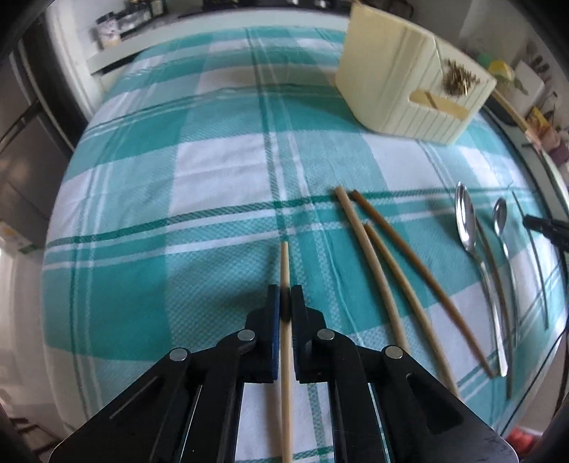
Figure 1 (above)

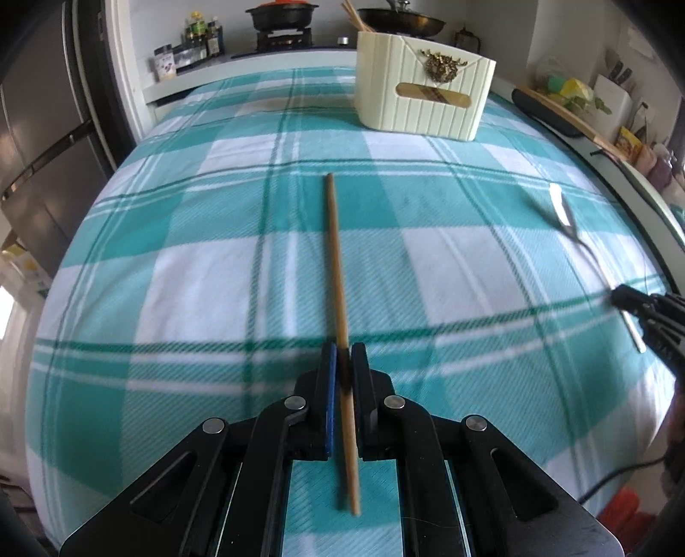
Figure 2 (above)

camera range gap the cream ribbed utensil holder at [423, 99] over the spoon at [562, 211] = 5 centimeters
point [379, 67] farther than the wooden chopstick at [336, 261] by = 5 centimeters
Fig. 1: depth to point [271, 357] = 7 centimeters
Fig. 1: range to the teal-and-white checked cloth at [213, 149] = 17 centimeters
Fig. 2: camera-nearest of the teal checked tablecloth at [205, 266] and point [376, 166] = the teal checked tablecloth at [205, 266]
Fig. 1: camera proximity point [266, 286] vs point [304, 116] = point [266, 286]
